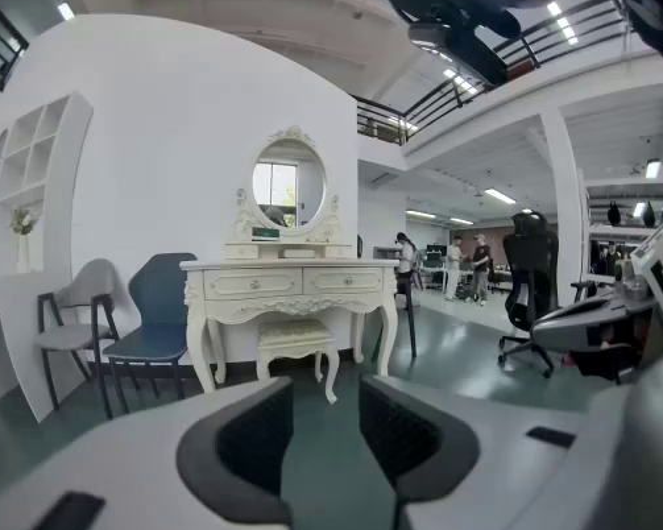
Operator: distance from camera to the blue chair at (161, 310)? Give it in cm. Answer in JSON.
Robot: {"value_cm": 76.4}
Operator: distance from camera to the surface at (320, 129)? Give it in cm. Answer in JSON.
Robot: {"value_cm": 109.7}
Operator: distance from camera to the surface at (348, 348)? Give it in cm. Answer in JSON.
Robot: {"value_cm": 125.2}
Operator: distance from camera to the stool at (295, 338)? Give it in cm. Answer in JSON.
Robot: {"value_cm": 76.0}
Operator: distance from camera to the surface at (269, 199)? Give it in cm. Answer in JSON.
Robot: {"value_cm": 103.5}
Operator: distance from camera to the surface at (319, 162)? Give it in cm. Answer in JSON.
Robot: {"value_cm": 111.0}
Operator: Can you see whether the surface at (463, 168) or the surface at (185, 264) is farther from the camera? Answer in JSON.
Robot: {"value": "surface at (463, 168)"}
